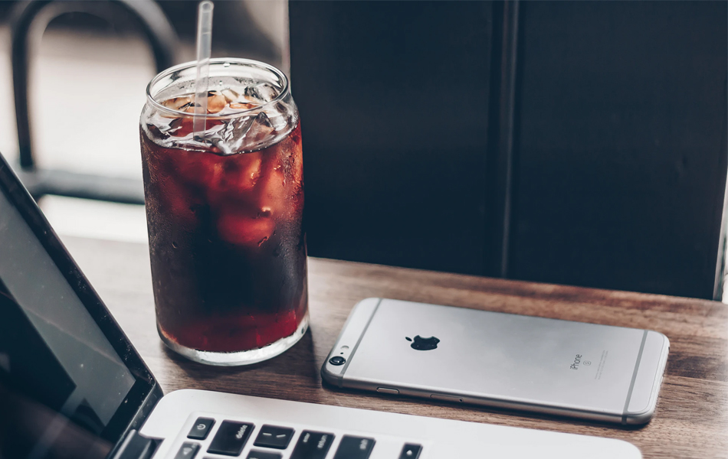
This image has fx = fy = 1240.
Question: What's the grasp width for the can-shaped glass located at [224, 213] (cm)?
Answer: 6.7

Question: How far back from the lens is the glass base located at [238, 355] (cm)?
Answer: 55.2

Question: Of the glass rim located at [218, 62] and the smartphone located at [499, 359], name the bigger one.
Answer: smartphone

